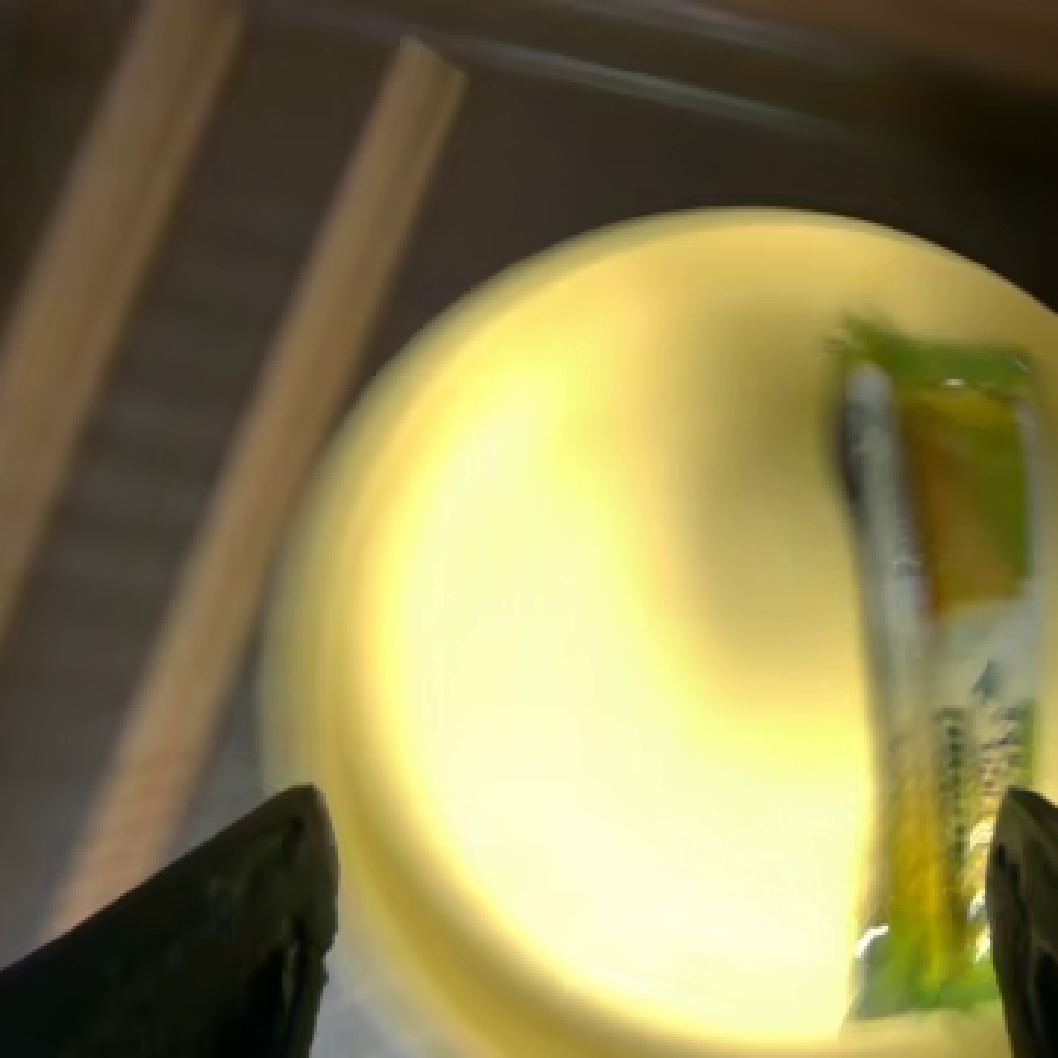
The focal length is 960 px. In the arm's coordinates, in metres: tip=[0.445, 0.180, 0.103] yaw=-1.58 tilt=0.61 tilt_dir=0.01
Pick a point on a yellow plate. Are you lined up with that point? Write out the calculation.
Yellow plate: at (571, 680)
Spot straight below the gripper: (656, 783)
Gap right in the image ≈ -0.018 m
Gap up in the image ≈ 0.022 m
Image right, in the arm's axes = (cos(yaw), sin(yaw)) = (cos(-1.58), sin(-1.58)) = (-0.009, -1.000)
Image up, in the arm's axes = (-sin(yaw), cos(yaw)) = (1.000, -0.009)
Move = gap right × image right + gap up × image up = -0.018 × (-0.009, -1.000) + 0.022 × (1.000, -0.009) = (0.022, 0.018) m
Goal = tip + move = (0.445, 0.180) + (0.022, 0.018) = (0.467, 0.198) m
Length of the move = √(0.022² + 0.018²) = 0.028 m
Lined up (within 0.02 m)? 0.028 ≥ 0.02, so no
